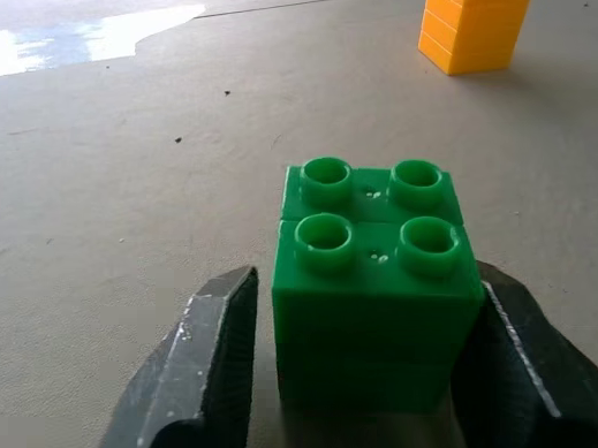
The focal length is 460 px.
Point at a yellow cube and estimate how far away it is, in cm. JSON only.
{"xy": [476, 21], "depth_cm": 18.7}
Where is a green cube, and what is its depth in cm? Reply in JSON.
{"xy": [376, 286], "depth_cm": 7.3}
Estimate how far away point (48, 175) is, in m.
0.15
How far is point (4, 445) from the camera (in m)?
0.08
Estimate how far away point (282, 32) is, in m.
0.23
